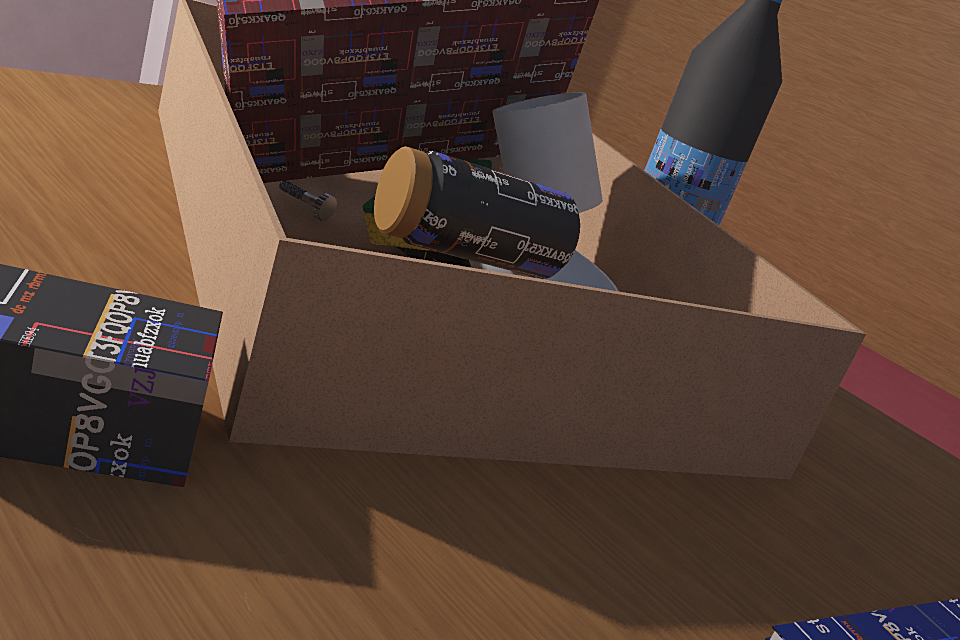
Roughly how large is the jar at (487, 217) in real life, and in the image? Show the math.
Real size ≈ 13.5 cm
Opposite edges: (378, 183), (576, 246)
Size in pixels = √((576 − 378)² + (246 − 183)²) = 208 px
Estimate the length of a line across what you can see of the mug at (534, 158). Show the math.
Real size ≈ 7.2 cm
Opposite edges: (502, 163), (594, 149)
Size in pixels = √((594 − 502)² + (163 − 149)²) = 93 px
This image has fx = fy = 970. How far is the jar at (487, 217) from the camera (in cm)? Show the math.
Distance = focal length × real size / size in pixels = 970 × 13.5 / 208 = 63.0 cm
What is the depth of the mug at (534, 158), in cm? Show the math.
Distance = focal length × real size / size in pixels = 970 × 7.2 / 93 = 75.1 cm
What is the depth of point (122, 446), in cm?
46.2
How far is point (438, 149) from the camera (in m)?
0.839
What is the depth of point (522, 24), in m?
0.728
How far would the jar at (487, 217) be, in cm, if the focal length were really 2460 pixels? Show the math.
Distance = focal length × real size / size in pixels = 2460 × 13.5 / 208 = 159.7 cm
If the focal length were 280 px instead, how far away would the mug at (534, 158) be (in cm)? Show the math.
Distance = focal length × real size / size in pixels = 280 × 7.2 / 93 = 21.7 cm
